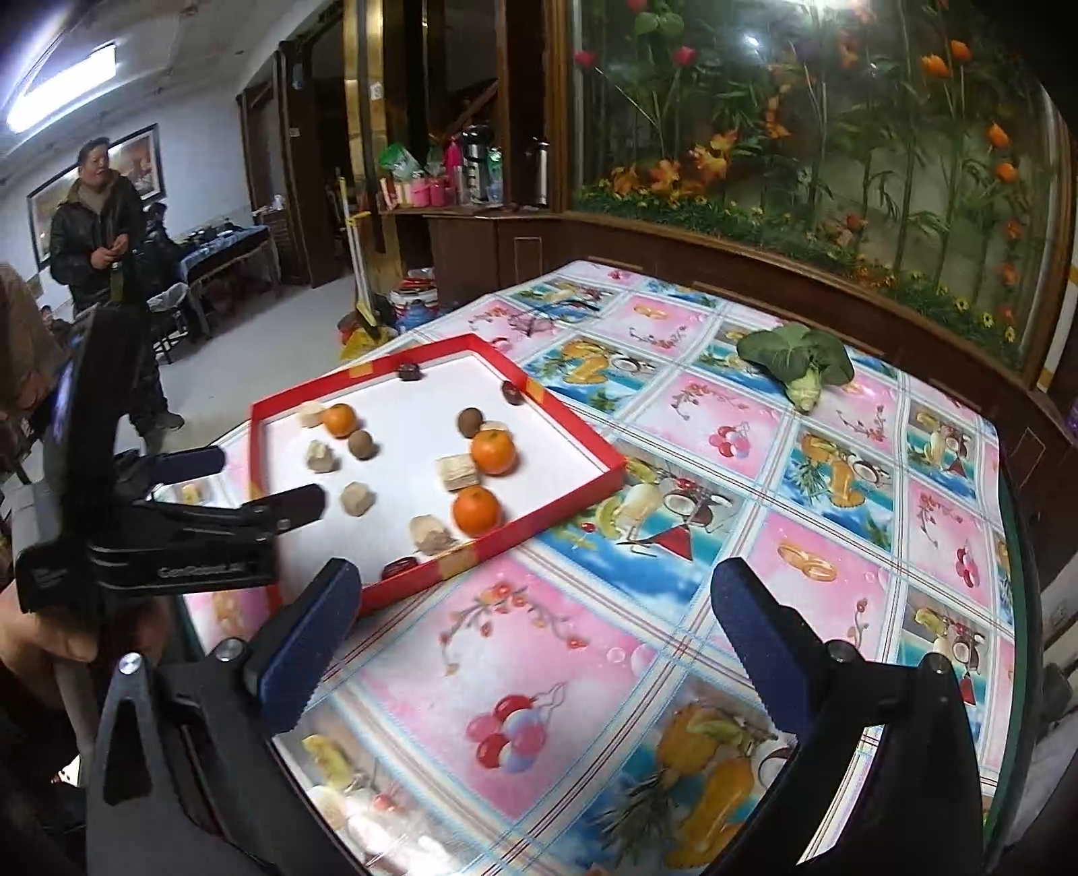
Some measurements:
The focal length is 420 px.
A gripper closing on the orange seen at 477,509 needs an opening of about 3.1 centimetres.
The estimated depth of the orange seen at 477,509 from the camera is 25.7 centimetres.
